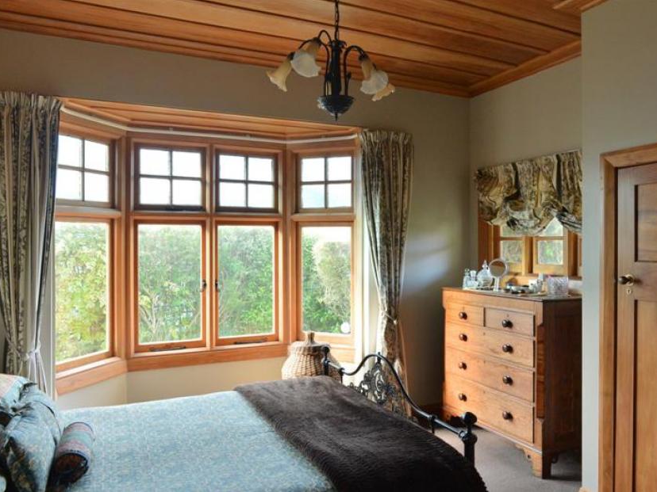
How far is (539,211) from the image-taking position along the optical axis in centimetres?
377

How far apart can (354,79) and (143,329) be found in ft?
8.35

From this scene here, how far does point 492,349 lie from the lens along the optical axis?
3615mm

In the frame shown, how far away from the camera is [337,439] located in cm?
210

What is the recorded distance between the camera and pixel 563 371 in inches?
130

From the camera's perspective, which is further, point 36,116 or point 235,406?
point 36,116

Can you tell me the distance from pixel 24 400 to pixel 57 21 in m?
2.16

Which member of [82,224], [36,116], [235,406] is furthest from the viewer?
[82,224]

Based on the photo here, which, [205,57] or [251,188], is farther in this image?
[251,188]

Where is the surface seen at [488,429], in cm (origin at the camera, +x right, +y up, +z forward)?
(113, -130, 367)

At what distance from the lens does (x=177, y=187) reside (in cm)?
424

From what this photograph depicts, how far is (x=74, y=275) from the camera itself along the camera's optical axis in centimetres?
377

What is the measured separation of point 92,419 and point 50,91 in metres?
1.98

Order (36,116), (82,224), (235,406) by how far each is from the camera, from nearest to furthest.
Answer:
(235,406) → (36,116) → (82,224)

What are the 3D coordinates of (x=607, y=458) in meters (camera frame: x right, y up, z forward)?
(1.48, -1.12, 2.73)

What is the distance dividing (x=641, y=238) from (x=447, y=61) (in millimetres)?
1897

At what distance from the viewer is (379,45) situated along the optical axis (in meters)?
3.45

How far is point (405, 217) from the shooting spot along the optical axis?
13.6 ft

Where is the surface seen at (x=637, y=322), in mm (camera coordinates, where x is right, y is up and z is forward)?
(1546, -381, 2578)

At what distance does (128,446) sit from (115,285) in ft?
6.86

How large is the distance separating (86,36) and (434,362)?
3.48 metres

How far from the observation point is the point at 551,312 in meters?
3.25

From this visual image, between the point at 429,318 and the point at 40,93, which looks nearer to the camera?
the point at 40,93
